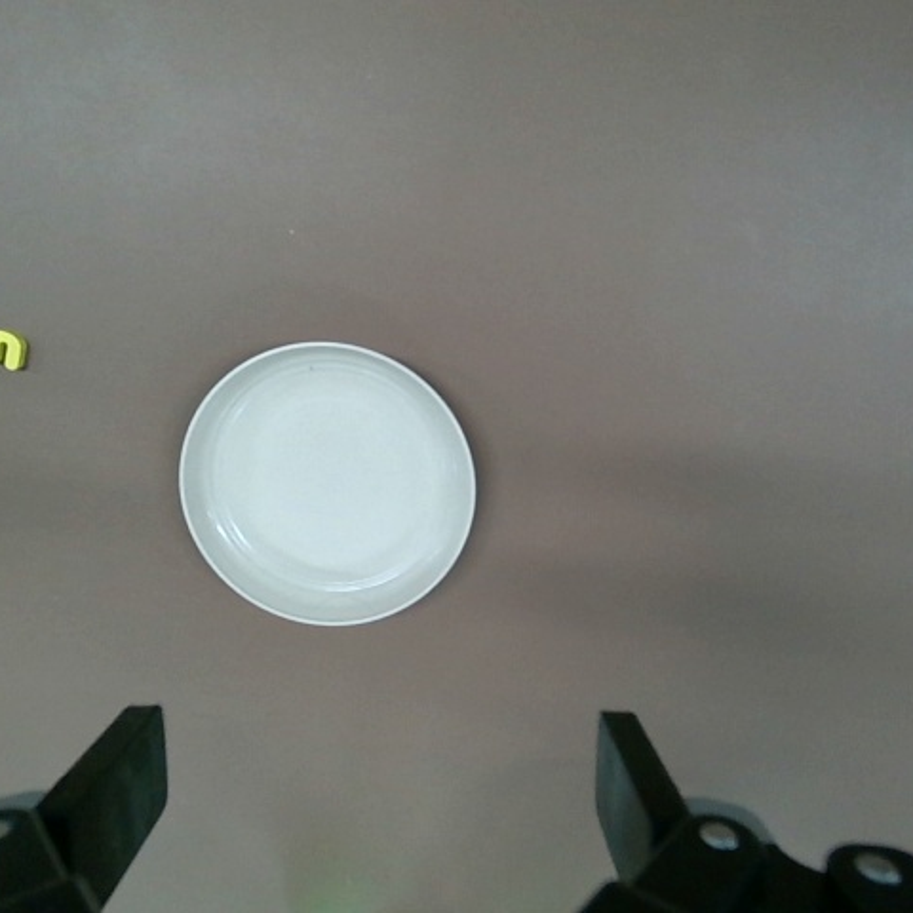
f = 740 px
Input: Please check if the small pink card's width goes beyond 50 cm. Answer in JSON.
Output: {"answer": null}
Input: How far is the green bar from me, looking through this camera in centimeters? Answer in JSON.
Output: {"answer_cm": null}
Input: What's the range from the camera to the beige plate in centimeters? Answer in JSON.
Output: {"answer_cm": 51.5}
